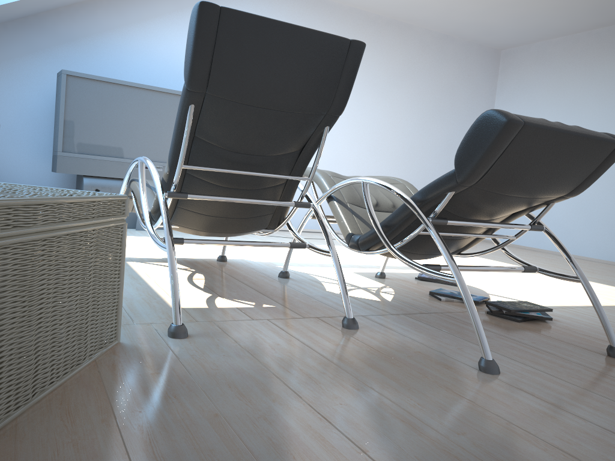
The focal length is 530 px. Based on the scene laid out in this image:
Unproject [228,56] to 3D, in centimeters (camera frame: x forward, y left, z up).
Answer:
(208, 31, 68)

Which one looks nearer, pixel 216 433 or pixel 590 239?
pixel 216 433

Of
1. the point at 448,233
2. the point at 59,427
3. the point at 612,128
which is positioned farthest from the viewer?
the point at 612,128

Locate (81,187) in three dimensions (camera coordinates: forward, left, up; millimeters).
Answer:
(5147, 2179, 415)

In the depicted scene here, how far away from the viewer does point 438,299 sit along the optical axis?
10.4 ft

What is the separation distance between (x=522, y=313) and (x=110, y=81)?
4.26 m

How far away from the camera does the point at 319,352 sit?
195 centimetres

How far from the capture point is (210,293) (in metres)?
2.75

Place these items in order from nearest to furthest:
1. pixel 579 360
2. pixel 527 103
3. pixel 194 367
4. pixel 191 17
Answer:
pixel 194 367 < pixel 191 17 < pixel 579 360 < pixel 527 103

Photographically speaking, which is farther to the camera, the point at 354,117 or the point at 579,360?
the point at 354,117

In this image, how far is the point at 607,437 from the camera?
1.45 m

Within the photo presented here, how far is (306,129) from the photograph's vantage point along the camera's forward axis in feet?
7.98

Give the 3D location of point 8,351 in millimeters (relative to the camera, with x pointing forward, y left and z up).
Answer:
(1196, 671, -272)

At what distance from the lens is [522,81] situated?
7.77 meters

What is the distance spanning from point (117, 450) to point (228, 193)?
5.06ft

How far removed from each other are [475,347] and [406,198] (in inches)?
27.3

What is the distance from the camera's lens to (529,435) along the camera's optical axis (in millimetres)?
1409

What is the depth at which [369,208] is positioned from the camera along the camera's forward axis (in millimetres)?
2600

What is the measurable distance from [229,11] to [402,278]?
2407 millimetres

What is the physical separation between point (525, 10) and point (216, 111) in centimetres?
557

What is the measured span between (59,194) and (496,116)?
59.1 inches

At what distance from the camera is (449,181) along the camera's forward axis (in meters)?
2.16

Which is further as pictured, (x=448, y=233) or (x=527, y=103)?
(x=527, y=103)
